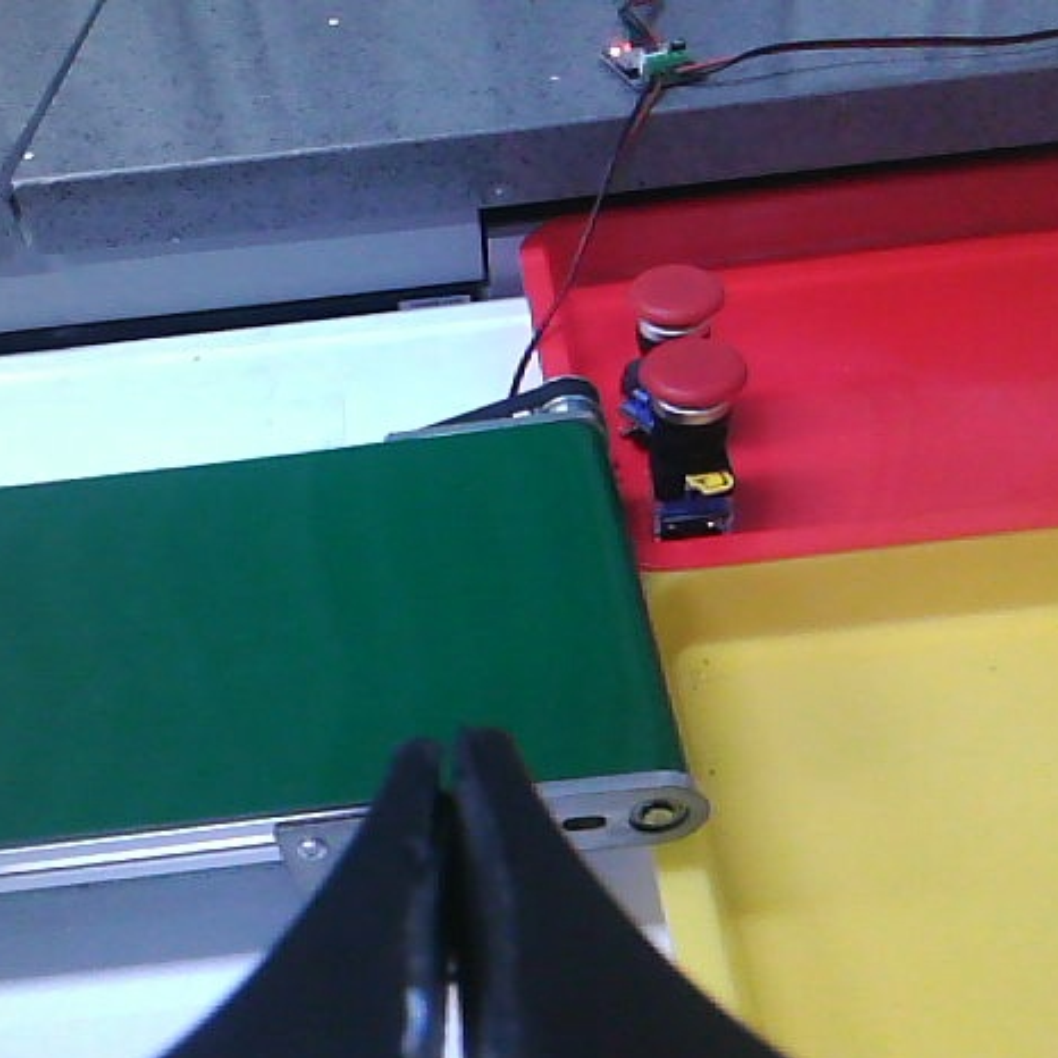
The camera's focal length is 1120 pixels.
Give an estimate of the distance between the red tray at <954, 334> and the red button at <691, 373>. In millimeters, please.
198mm.
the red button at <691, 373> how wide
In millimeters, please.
37mm.
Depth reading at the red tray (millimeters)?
525mm.
